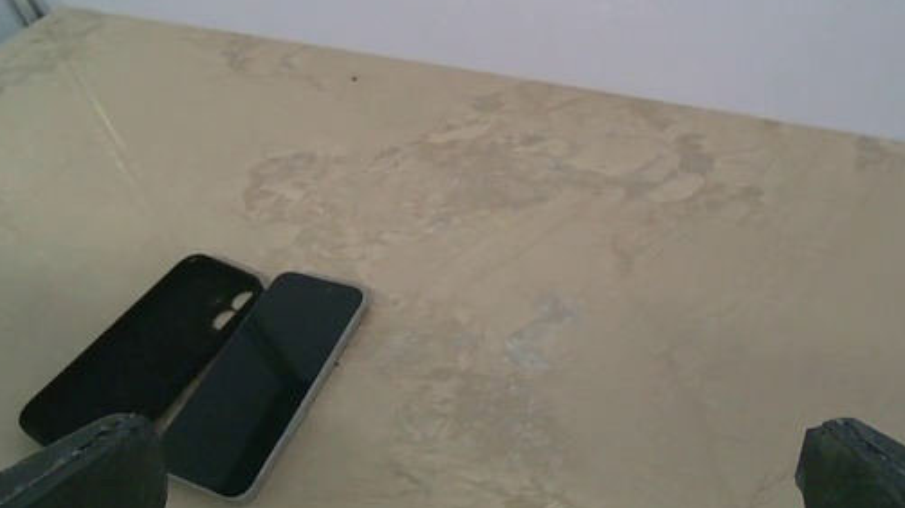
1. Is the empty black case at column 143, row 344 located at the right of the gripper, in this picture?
No.
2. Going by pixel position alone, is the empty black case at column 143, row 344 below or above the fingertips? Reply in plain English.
In the image, the empty black case at column 143, row 344 is above the fingertips.
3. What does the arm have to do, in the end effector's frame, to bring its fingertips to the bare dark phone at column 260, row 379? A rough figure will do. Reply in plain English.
Using the gripper's own axes, the move from the fingertips to the bare dark phone at column 260, row 379 is 13cm to the left, 20cm down and 26cm forward.
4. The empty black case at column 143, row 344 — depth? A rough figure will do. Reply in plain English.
From where the picture was taken, the empty black case at column 143, row 344 is about 45cm away.
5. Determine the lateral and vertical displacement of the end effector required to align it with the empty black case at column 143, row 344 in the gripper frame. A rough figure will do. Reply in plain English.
The alignment correction needed for the empty black case at column 143, row 344 in the tool frame is 22cm to the left and 20cm down.
